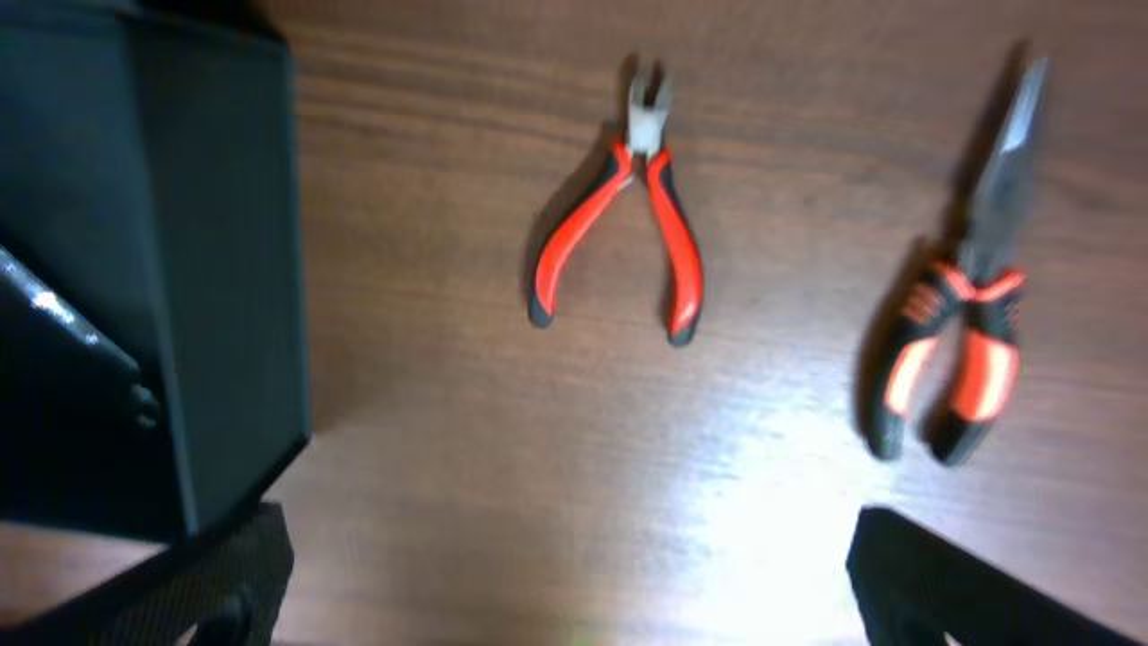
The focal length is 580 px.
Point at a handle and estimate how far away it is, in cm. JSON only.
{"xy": [659, 176], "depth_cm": 22.5}
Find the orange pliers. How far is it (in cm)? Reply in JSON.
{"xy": [648, 115], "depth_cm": 22.0}
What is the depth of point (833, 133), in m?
0.23
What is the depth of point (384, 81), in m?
0.23
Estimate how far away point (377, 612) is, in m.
0.33
